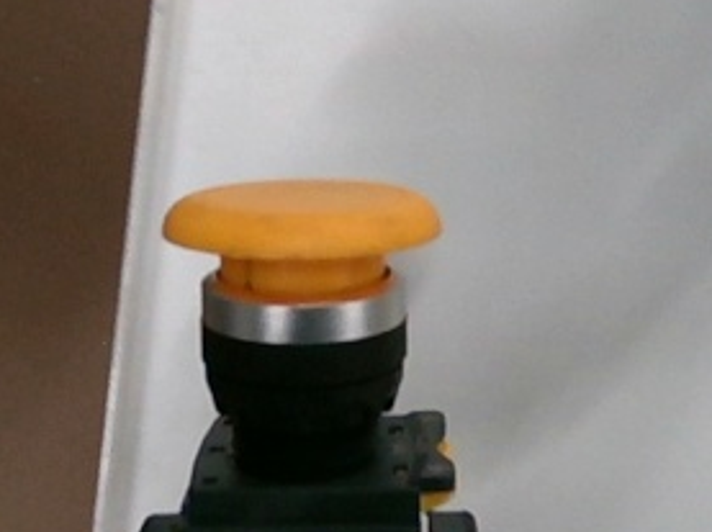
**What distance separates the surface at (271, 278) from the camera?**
13.8 centimetres.

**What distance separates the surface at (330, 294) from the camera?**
13.7 centimetres.

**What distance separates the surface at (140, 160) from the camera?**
23.5 centimetres.

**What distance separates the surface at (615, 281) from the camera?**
23.5 centimetres.

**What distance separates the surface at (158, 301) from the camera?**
24.5 centimetres.

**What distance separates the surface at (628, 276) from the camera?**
23.5 centimetres.

